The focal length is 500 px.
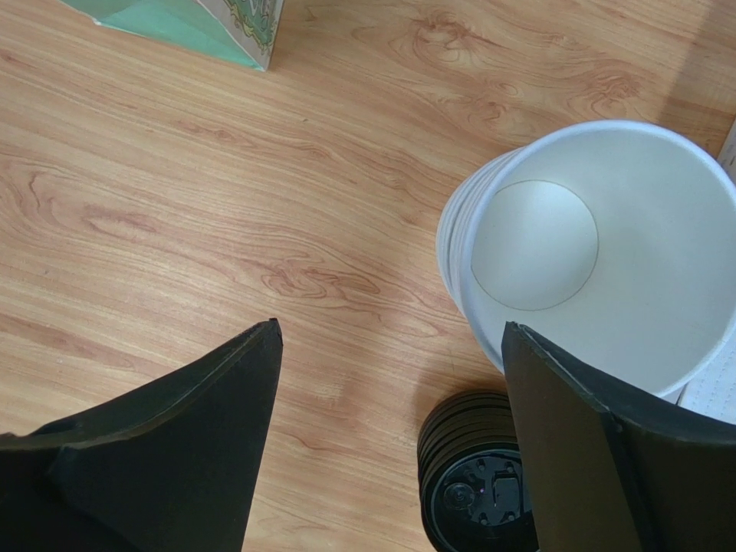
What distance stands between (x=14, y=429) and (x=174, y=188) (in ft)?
0.721

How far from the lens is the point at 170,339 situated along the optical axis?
36.2 cm

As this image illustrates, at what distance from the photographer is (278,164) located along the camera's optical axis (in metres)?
0.338

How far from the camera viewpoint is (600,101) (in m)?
0.323

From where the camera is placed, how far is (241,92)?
33.1 centimetres

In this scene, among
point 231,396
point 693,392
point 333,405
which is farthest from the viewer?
point 333,405

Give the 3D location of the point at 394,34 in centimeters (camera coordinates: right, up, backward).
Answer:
(1.8, 15.8, -32.1)

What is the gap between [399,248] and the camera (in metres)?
0.345

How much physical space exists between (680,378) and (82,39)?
0.386 m

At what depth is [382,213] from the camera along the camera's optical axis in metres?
0.342

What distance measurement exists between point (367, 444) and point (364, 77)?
0.261m

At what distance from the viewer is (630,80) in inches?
12.62

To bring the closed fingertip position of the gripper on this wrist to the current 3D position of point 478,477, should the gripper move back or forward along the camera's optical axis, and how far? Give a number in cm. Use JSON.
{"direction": "forward", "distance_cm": 15.0}

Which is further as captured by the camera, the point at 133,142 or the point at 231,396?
the point at 133,142

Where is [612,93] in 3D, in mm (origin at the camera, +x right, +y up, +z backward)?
(164, 122, -322)

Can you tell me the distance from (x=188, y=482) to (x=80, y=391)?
0.341 meters

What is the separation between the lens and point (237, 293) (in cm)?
35.4

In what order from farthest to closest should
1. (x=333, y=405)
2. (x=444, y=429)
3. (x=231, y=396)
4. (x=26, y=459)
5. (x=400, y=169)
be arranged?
(x=333, y=405) → (x=400, y=169) → (x=444, y=429) → (x=231, y=396) → (x=26, y=459)

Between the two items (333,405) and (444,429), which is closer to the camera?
(444,429)

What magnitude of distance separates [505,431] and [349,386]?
11.8 centimetres

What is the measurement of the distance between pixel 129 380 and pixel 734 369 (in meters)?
0.387

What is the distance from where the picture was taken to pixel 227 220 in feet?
1.134

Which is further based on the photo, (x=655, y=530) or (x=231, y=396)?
(x=231, y=396)

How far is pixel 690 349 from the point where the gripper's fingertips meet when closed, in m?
0.105

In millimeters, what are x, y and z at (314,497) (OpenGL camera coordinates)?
(-40, -169, -379)

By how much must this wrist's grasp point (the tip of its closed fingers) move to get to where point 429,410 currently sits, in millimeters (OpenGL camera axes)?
(39, -83, -215)

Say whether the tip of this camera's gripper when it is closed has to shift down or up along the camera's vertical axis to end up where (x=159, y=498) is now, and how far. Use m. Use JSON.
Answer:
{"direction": "down", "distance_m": 0.017}
